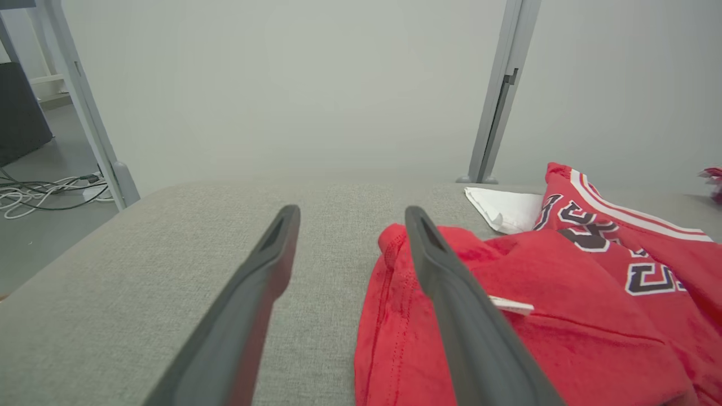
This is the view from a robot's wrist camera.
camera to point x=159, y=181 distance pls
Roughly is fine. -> 82 centimetres
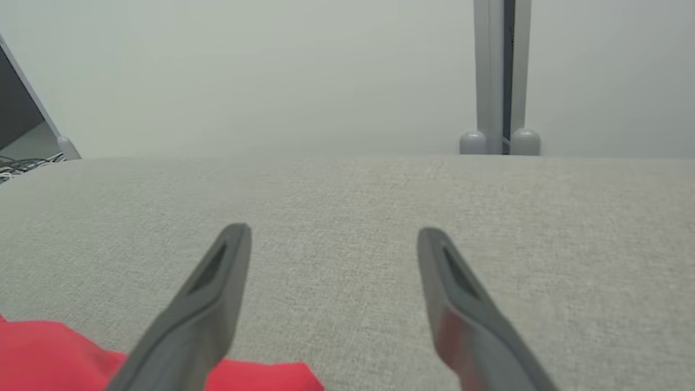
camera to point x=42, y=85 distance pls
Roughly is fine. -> 96 centimetres
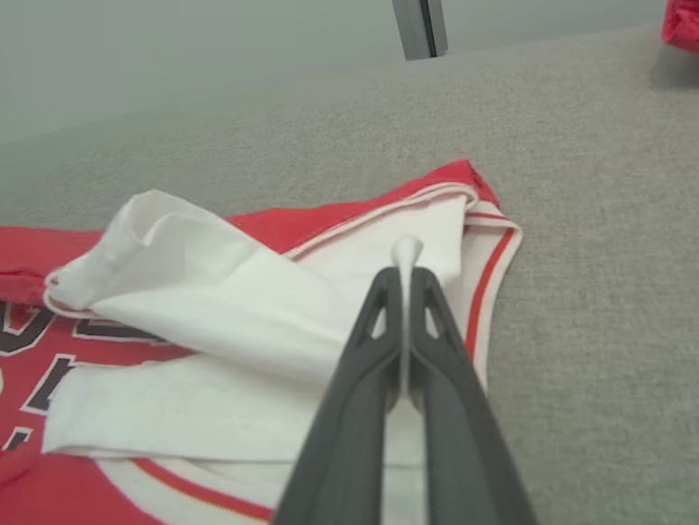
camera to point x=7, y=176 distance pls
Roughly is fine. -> 41 centimetres
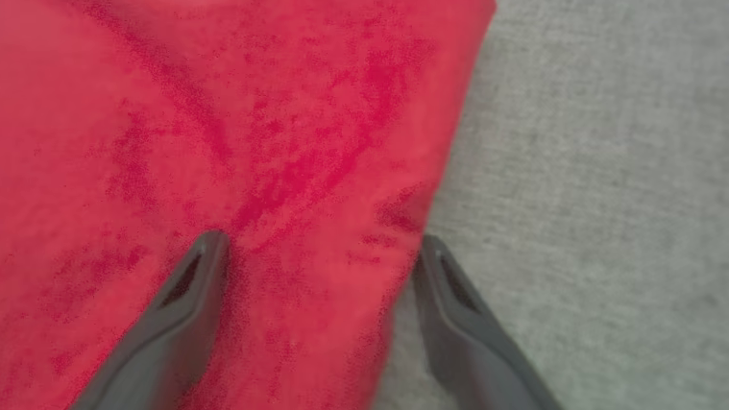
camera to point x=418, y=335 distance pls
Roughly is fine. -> 9 centimetres
